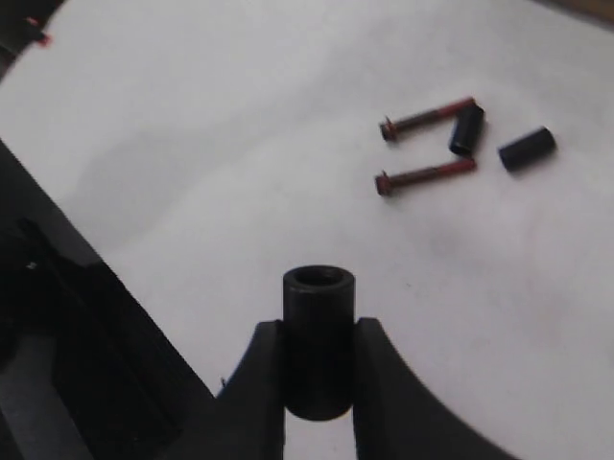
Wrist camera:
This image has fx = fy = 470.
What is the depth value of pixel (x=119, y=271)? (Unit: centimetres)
45.7 centimetres or so.

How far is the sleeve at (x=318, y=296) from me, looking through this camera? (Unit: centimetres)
Depth: 10.6 centimetres.

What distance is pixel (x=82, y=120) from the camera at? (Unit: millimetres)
Estimated at 559 millimetres.

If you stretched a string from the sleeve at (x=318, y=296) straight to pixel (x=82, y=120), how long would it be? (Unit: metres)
Estimated: 0.543 metres.

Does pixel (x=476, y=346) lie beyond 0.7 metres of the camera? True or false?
False

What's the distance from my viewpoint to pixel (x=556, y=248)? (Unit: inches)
Pixel (x=556, y=248) sits about 12.3 inches away.

